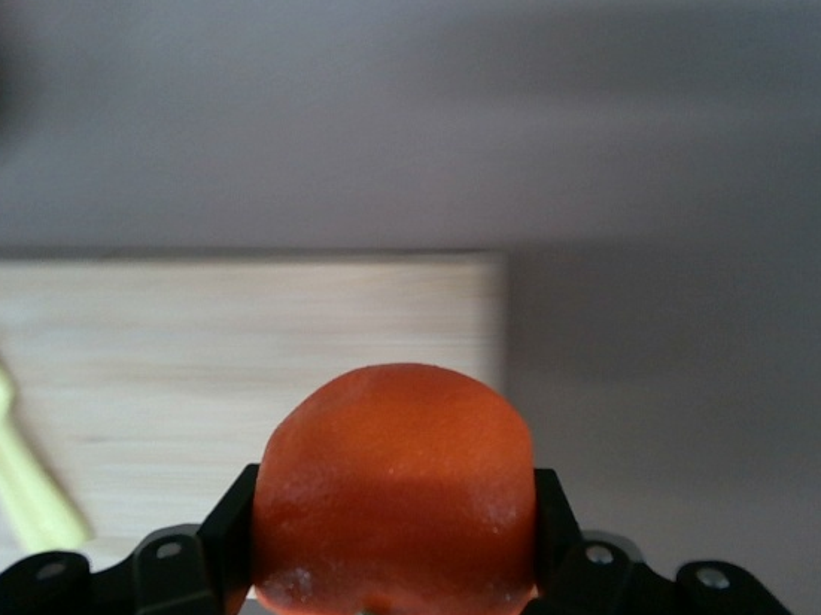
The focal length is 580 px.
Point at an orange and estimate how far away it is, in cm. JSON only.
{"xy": [394, 535], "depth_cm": 11.5}
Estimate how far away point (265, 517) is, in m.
0.12
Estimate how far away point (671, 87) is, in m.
0.23
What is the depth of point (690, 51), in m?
0.22
